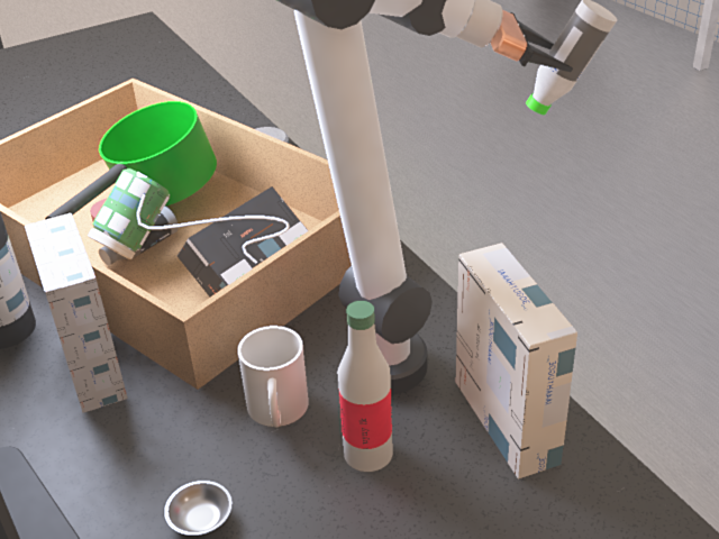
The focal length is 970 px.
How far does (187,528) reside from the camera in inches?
43.64

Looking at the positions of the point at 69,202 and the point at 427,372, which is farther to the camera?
the point at 69,202

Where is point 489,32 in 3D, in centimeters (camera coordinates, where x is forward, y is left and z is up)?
(117.2, -15.7, 28.8)

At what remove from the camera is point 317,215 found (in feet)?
5.22

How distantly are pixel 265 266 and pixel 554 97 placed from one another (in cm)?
44.0

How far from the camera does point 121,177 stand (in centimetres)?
143.9

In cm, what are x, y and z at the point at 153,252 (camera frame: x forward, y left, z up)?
(154.2, 32.9, 2.8)

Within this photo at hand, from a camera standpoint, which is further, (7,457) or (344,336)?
(344,336)

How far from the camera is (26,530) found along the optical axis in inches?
43.67

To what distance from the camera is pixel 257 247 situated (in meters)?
1.42

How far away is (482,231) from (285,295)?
146.6 centimetres

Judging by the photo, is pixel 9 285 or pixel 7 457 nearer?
pixel 7 457

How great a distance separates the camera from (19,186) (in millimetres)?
1664

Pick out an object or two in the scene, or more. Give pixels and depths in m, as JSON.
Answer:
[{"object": "mug", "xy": [274, 385], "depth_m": 1.171}, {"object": "bowl", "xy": [198, 508], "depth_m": 1.132}]

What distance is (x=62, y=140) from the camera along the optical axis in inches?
66.76

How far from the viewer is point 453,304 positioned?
1.41 m

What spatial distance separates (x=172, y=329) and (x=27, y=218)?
523 mm

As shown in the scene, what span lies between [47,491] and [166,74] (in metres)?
1.13
